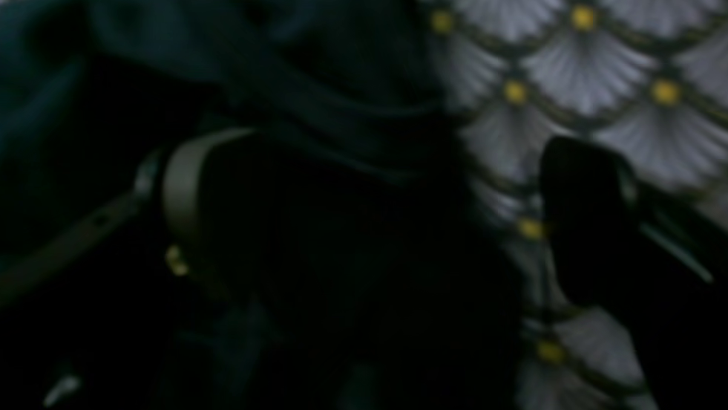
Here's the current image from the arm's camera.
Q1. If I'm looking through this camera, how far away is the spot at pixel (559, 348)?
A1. 12.1 centimetres or so.

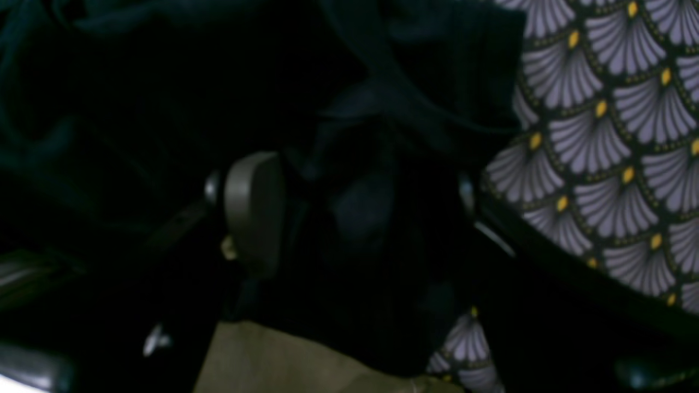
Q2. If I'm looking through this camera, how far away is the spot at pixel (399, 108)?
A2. 10.6 centimetres or so.

